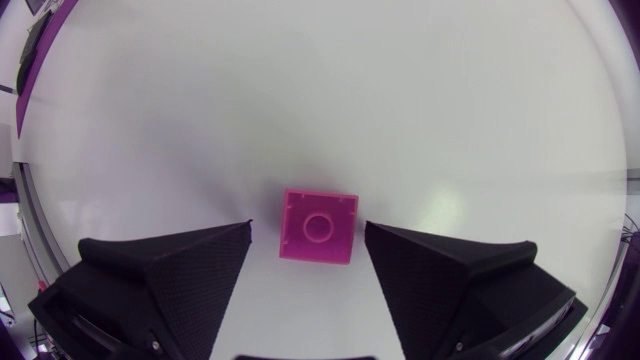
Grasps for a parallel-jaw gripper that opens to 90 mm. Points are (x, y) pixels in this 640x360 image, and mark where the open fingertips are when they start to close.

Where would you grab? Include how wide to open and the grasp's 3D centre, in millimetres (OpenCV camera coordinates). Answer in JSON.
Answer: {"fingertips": [[263, 217], [373, 229]], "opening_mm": 57, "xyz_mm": [4, 28, 112]}

